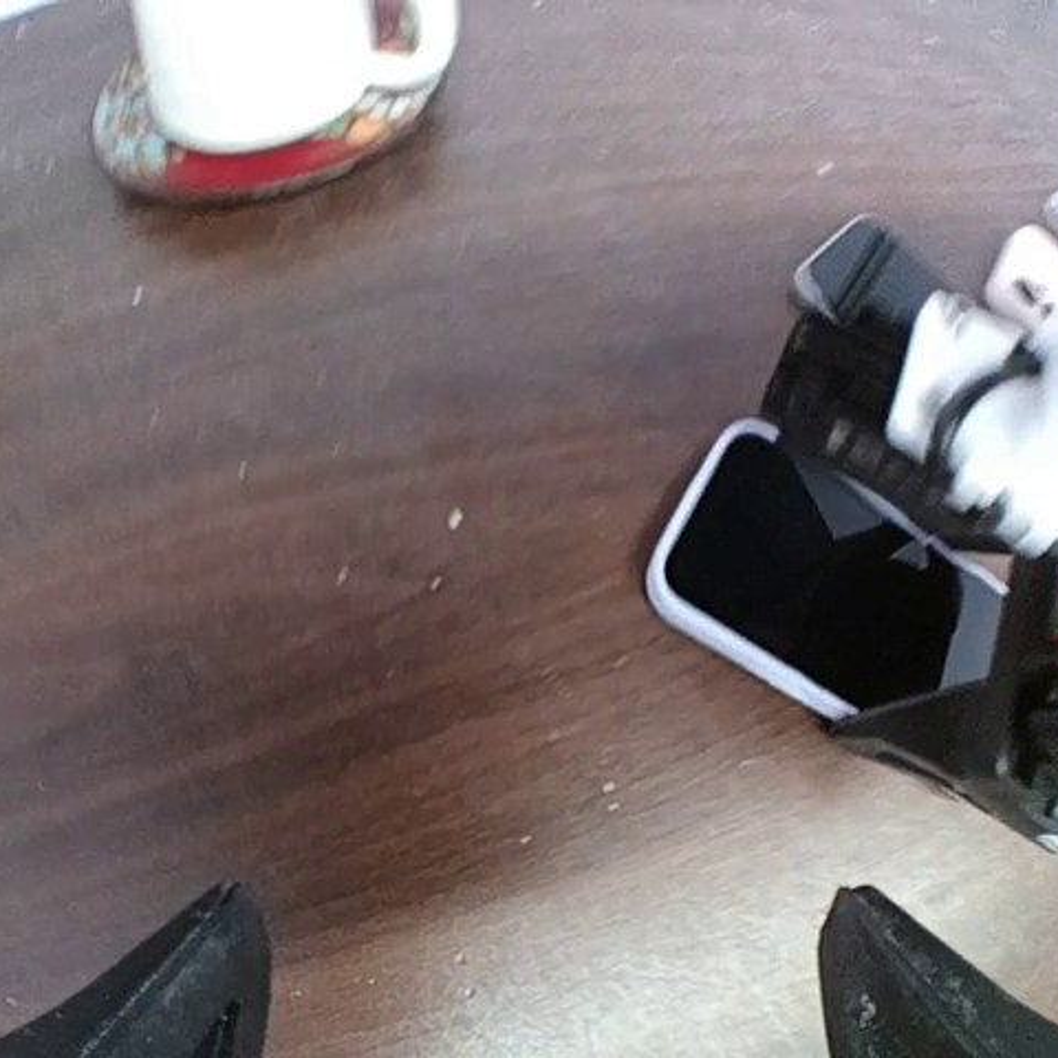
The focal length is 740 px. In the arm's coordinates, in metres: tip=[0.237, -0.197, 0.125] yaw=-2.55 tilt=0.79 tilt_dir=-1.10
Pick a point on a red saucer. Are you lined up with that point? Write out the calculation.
Red saucer: pixel (139, 159)
Spot straight below the gripper: (497, 877)
Gap right in the picture ≈ -0.159 m
Gap up in the picture ≈ 0.253 m
Picture right, in the arm's axes = (cos(yaw), sin(yaw)) = (cos(-2.55), sin(-2.55)) = (-0.830, -0.558)
Picture up, in the arm's axes = (-sin(yaw), cos(yaw)) = (0.558, -0.830)
Move = gap right × picture right + gap up × picture up = -0.159 × (-0.830, -0.558) + 0.253 × (0.558, -0.830) = (0.273, -0.121) m
Goal = tip + move = (0.237, -0.197) + (0.273, -0.121) = (0.510, -0.318) m
Length of the move = √(0.273² + (-0.121)²) = 0.299 m
Lined up (within 0.02 m)? 0.299 ≥ 0.02, so no
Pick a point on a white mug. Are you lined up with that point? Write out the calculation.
White mug: pixel (247, 76)
Spot straight below the gripper: (497, 877)
Gap right in the picture ≈ -0.108 m
Gap up in the picture ≈ 0.261 m
Picture right, in the arm's axes = (cos(yaw), sin(yaw)) = (cos(-2.55), sin(-2.55)) = (-0.830, -0.558)
Picture up, in the arm's axes = (-sin(yaw), cos(yaw)) = (0.558, -0.830)
Move = gap right × picture right + gap up × picture up = -0.108 × (-0.830, -0.558) + 0.261 × (0.558, -0.830) = (0.235, -0.156) m
Goal = tip + move = (0.237, -0.197) + (0.235, -0.156) = (0.472, -0.353) m
Length of the move = √(0.235² + (-0.156)²) = 0.282 m
Lined up (within 0.02 m)? 0.282 ≥ 0.02, so no
